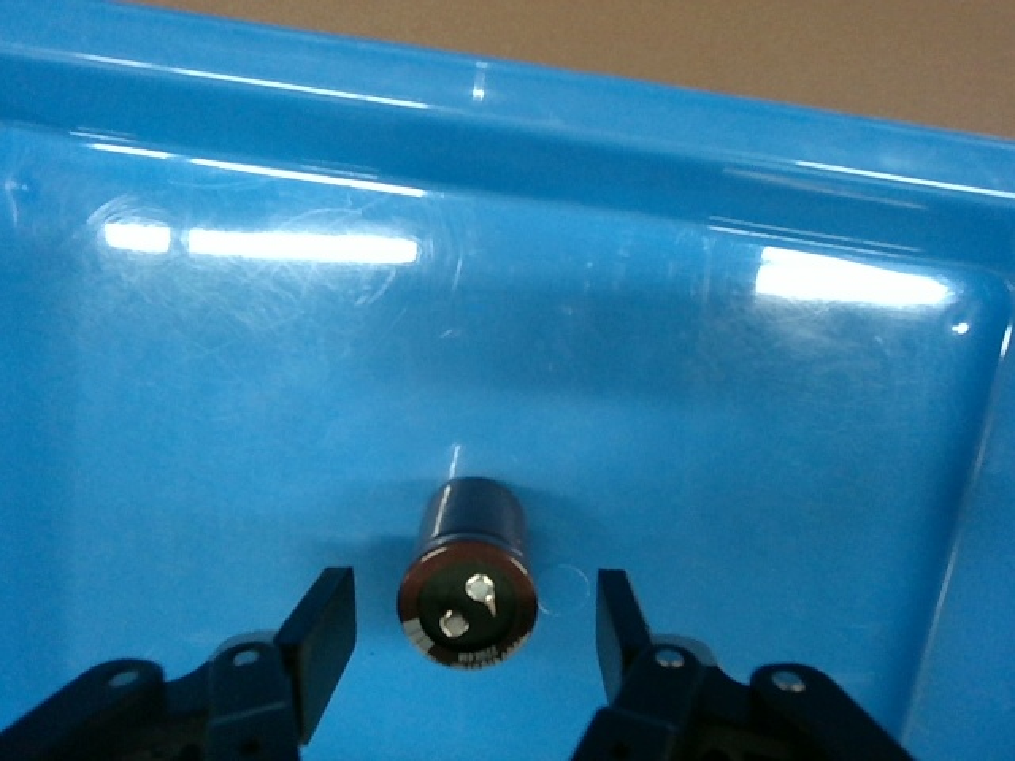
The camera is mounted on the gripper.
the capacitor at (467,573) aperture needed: 0.03 metres
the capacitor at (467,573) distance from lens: 0.13 metres
